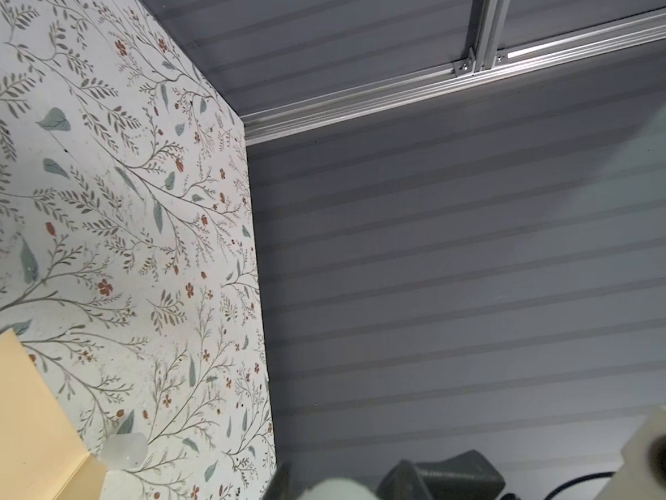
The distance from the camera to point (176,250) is 45.5 centimeters.
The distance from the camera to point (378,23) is 58.9 centimeters.
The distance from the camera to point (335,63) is 65.9 centimeters.
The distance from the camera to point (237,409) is 52.1 centimeters.
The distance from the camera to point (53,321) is 28.9 centimeters.
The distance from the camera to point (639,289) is 57.0 centimeters.
